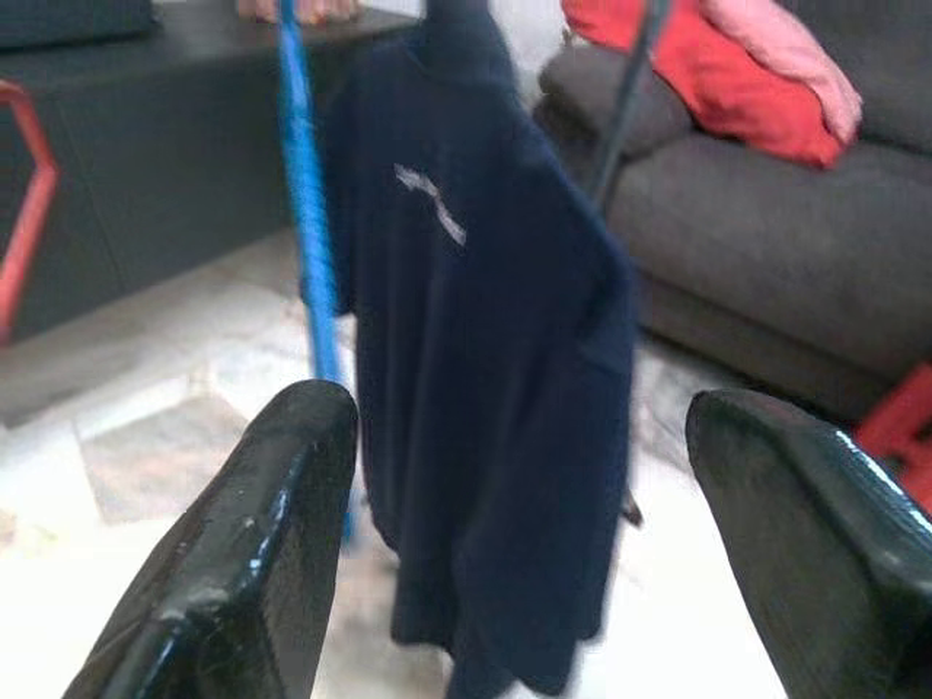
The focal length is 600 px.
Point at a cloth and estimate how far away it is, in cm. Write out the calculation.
Position in the image: (772, 35)
Opposite edges: (775, 71), (810, 32)
Size in the image = sqrt((810 - 775)^2 + (71 - 32)^2) = 52 px
Real size: about 8.7 cm
Distance = focal length * real size / size in the image = 600 * 8.7 / 52 = 100.4 cm
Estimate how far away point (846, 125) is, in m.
0.98
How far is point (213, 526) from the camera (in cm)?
6.1
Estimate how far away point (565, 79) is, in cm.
102.4
